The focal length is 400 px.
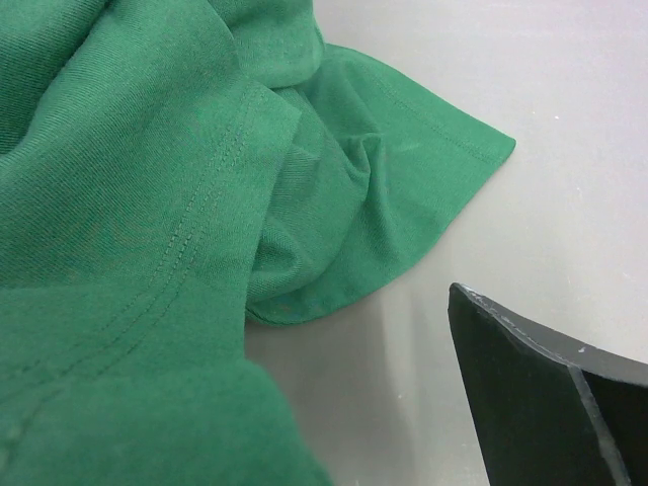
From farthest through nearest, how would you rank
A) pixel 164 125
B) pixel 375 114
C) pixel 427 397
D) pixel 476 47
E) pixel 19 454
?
pixel 476 47, pixel 375 114, pixel 427 397, pixel 164 125, pixel 19 454

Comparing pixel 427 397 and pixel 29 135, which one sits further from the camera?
pixel 427 397

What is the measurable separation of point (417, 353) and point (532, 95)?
7.66 inches

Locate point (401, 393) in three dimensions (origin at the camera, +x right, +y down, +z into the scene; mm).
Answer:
(33, 69, 182)

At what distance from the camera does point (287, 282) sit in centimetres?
16.2

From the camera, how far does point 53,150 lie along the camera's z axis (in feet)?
0.292

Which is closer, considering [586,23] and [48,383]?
[48,383]

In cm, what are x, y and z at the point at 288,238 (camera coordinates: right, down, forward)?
(-1.7, -0.2, 16.1)

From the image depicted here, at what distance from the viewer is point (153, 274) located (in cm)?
10.2

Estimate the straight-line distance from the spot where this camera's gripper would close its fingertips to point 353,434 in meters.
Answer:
0.071

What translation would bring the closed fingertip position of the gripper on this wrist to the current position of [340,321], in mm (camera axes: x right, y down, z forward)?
(5, 19, 48)

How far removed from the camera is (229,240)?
0.115m

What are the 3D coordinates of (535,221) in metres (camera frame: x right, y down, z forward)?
(0.117, -0.013, 0.223)

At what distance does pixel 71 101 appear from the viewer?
0.307 ft

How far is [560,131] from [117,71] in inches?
10.00

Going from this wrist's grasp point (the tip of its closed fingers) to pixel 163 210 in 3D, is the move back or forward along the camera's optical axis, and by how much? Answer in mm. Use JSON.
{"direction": "back", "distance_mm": 40}

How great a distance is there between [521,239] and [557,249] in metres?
0.019

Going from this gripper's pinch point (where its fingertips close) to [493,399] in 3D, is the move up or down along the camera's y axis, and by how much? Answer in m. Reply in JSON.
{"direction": "down", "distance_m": 0.023}

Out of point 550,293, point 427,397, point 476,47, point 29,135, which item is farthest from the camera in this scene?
point 476,47

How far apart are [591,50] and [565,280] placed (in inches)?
7.47

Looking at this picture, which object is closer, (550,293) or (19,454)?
(19,454)

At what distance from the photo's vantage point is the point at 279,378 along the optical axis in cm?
18.4

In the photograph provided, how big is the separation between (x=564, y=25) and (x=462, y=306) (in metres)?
0.281

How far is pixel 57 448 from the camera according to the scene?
6.6 centimetres

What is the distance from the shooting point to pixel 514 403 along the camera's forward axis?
94mm

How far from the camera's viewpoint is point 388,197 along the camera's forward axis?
21.9 centimetres

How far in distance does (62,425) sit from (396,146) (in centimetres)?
21.3
